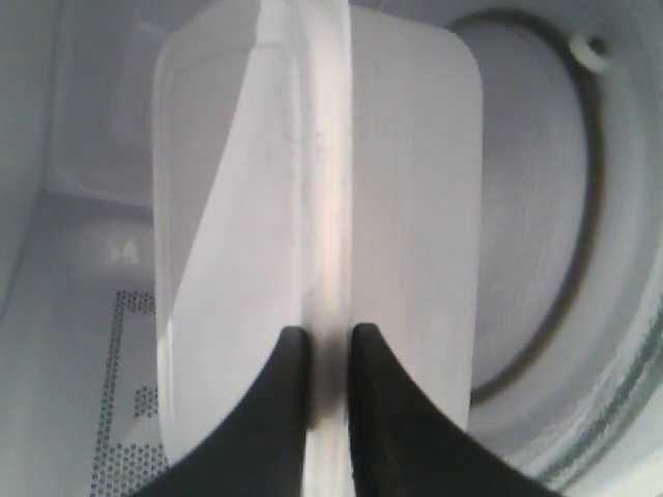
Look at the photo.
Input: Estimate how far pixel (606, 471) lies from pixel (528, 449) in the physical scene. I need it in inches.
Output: about 0.9 in
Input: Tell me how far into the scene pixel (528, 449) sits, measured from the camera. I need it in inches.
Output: about 6.1 in
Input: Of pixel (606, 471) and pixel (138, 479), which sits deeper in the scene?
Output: pixel (138, 479)
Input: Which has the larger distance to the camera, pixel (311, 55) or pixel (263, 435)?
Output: pixel (311, 55)
